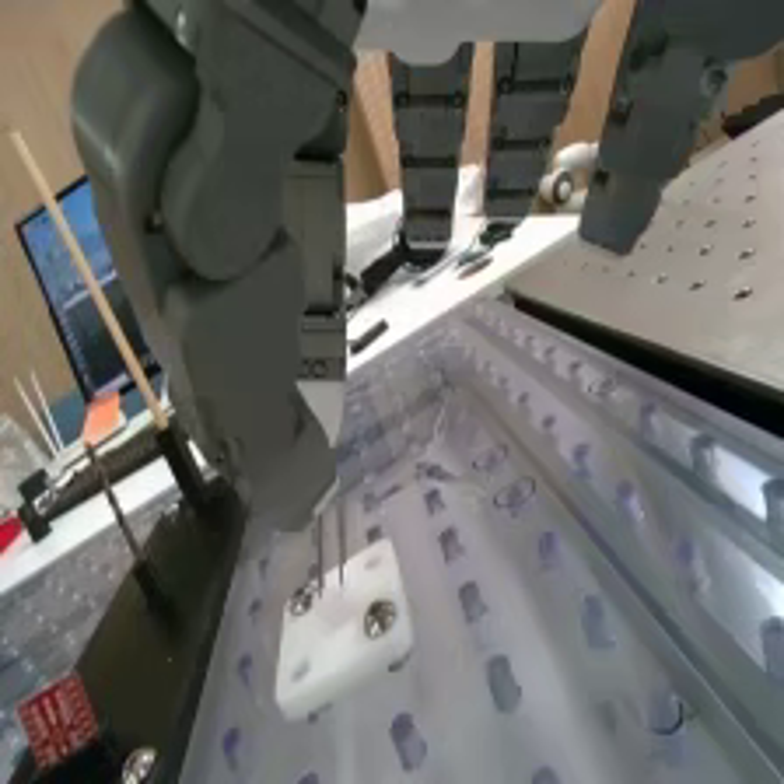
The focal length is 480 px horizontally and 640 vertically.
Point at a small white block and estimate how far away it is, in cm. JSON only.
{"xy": [344, 628], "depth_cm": 13.7}
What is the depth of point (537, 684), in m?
0.106
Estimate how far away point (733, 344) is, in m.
0.167
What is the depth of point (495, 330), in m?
0.293
